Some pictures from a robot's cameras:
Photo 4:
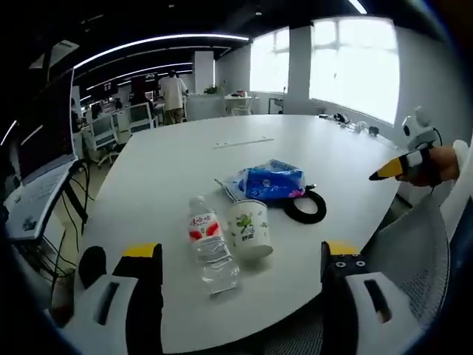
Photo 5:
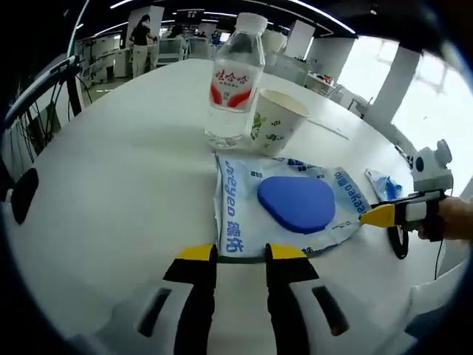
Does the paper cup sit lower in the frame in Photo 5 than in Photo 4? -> no
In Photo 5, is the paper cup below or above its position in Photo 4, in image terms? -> above
